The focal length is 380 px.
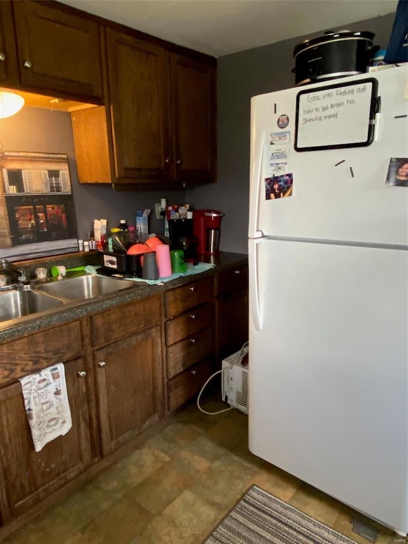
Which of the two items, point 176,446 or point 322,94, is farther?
point 176,446

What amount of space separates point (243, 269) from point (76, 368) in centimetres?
131

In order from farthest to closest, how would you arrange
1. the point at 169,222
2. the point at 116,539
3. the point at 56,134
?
the point at 169,222, the point at 56,134, the point at 116,539

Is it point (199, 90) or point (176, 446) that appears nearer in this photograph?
point (176, 446)

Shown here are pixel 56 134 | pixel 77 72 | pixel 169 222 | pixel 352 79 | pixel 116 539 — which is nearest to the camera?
pixel 352 79

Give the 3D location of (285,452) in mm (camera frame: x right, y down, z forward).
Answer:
(376, 828, 1735)

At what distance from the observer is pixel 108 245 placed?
2303 mm

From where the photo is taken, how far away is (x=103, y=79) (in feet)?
6.41

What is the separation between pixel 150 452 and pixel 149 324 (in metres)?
0.70

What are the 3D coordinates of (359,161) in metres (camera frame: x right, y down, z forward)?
(0.54, -0.39, 1.31)

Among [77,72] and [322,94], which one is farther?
[77,72]

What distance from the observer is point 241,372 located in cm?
228

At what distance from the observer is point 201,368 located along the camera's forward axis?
238cm

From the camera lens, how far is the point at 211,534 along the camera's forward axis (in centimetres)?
156

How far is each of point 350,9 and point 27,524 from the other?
284 cm

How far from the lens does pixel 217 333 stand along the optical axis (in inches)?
96.7

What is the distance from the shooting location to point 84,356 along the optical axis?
1.68 m

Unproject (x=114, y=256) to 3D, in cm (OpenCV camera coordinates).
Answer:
(-50, -9, 211)

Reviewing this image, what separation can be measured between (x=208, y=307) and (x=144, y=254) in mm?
569

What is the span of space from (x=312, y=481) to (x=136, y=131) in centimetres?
199

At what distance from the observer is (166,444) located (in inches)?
82.2

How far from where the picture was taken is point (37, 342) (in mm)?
1500

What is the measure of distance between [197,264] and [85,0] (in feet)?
4.79
